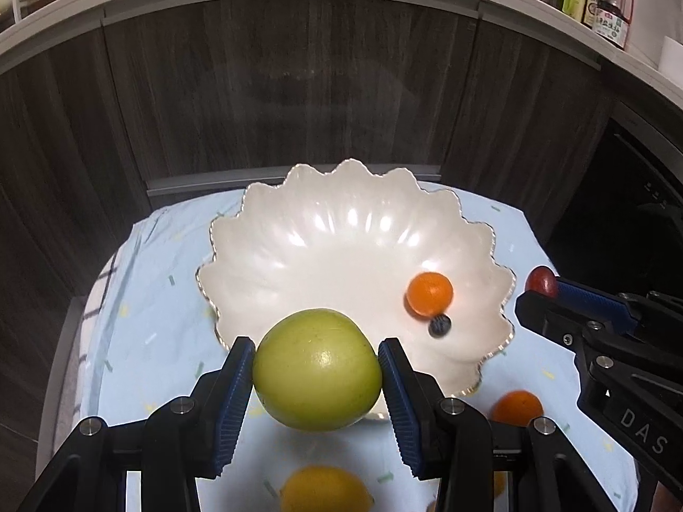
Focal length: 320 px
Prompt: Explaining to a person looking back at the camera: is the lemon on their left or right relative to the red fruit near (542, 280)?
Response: right

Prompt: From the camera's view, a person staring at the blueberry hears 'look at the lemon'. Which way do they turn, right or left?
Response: left

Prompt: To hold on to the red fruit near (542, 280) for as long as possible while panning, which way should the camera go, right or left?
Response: right

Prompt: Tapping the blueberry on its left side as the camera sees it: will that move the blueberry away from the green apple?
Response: yes

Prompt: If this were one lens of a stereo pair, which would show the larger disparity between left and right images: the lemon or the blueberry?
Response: the lemon

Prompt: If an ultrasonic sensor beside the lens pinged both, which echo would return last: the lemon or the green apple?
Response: the lemon

